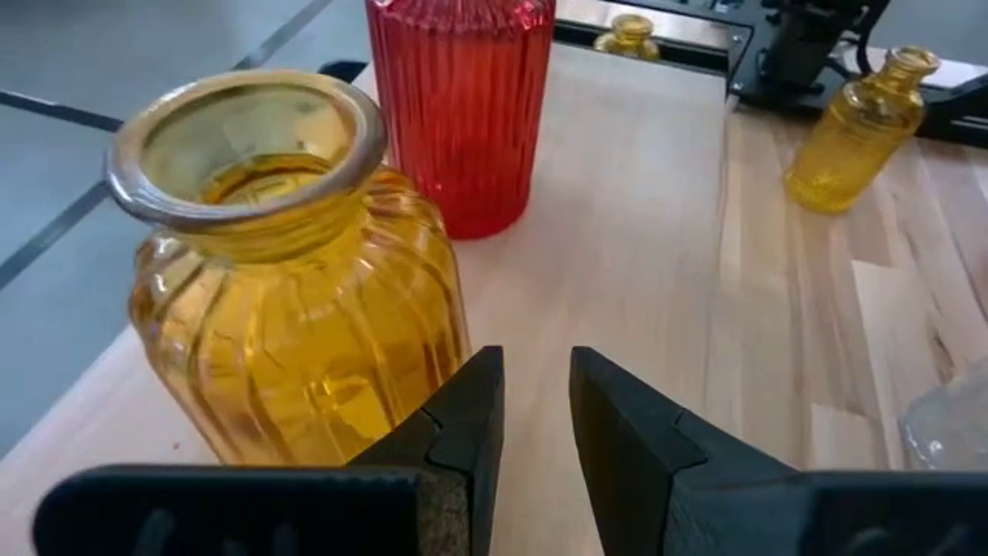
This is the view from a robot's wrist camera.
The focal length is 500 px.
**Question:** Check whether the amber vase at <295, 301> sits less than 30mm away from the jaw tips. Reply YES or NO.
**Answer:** NO

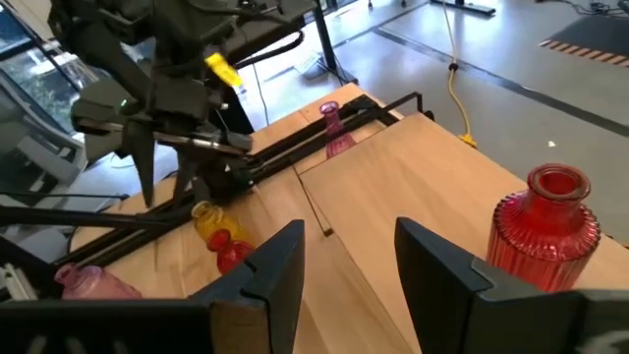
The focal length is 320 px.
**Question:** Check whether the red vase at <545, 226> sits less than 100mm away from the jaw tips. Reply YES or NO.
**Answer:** NO

